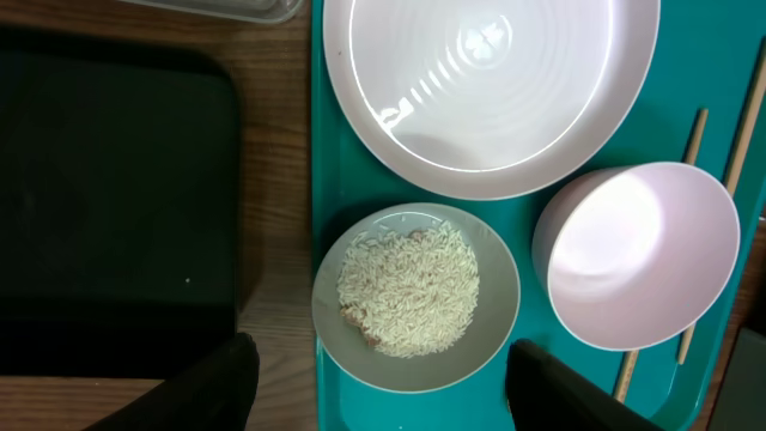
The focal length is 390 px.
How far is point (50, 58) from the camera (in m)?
0.213
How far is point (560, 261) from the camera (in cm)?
26.9
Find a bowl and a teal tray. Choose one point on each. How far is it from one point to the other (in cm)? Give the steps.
Bowl: at (426, 372), depth ≈ 24.7 cm
Teal tray: at (711, 29), depth ≈ 24.1 cm
Offset in the image plane ≈ 28.0 cm
Depth offset = 24.7 - 24.1 = 0.6 cm
Straight-line distance = √(offset in the image plane² + depth offset²) = √(28.0² + 0.6²) = 28.0 cm
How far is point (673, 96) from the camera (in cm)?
25.0
